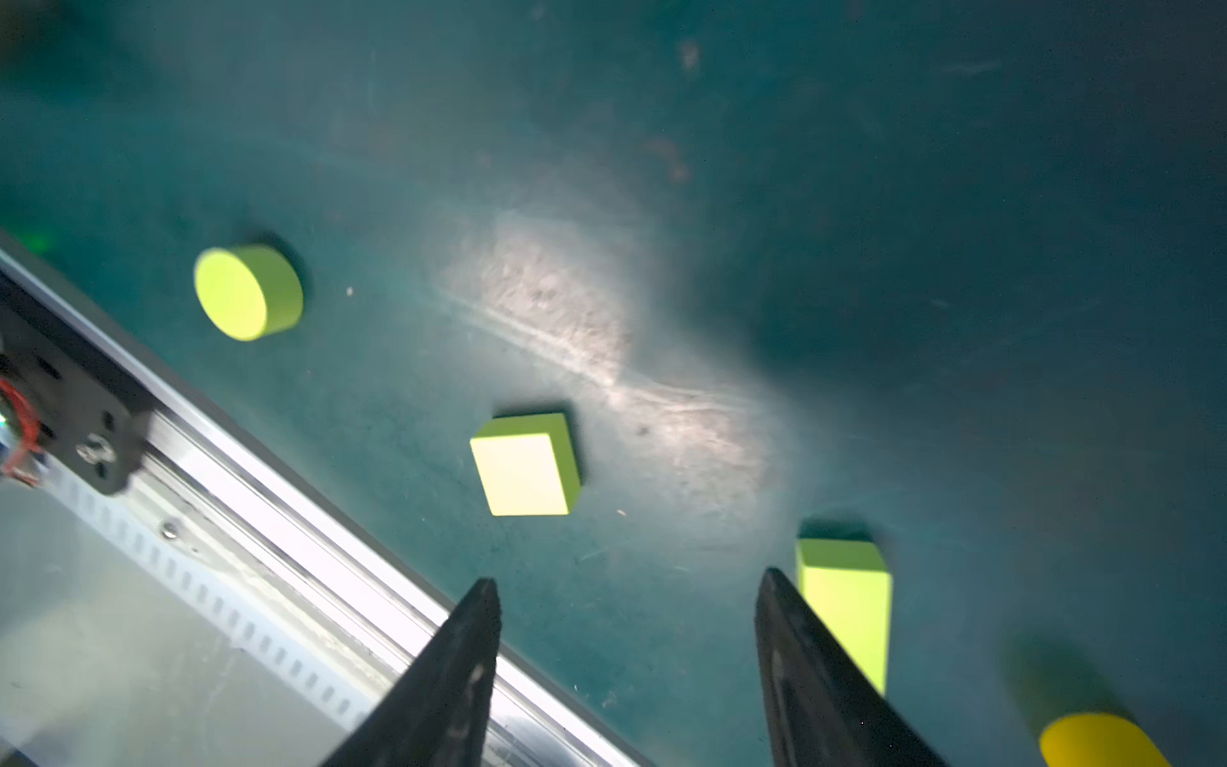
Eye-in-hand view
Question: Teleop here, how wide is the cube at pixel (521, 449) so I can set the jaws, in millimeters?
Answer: ~33mm

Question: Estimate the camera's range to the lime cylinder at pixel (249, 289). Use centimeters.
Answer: ~15cm

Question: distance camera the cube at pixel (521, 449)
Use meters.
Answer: ~0.14m

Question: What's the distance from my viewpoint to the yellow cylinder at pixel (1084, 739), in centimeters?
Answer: ~14cm

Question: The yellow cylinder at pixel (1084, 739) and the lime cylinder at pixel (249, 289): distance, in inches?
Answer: ~12in

